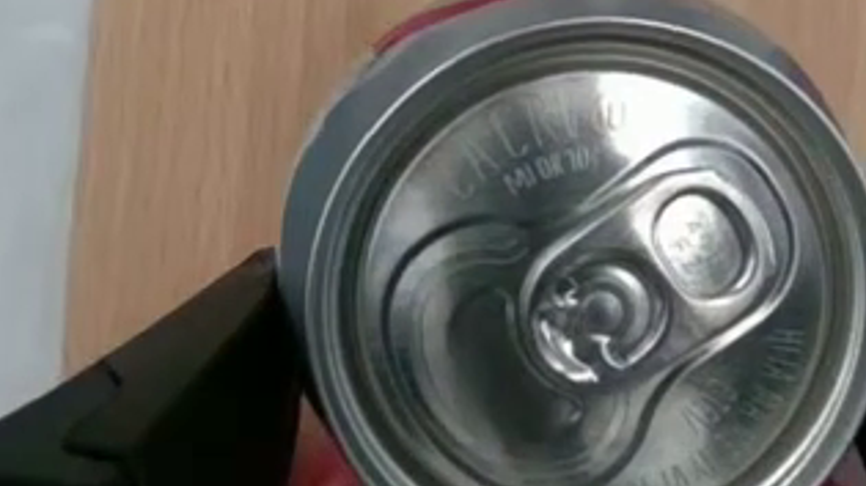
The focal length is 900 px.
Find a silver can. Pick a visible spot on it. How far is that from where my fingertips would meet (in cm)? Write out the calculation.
Where the fingertips would meet: at (583, 295), depth: about 10.9 cm
Silver can: at (589, 264), depth: about 8.5 cm
Forward = object depth - fingertip depth = 8.5 - 10.9 = -2.4 cm
Right of the fingertips: about -0.2 cm
Down from the fingertips: about -0.7 cm
Distance = sqrt(forward^2 + right^2 + down^2) = sqrt((-2.4)^2 + (-0.2)^2 + (-0.7)^2) = 2.5 cm
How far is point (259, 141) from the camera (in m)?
0.216
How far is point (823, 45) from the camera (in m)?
0.221
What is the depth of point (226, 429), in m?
0.071
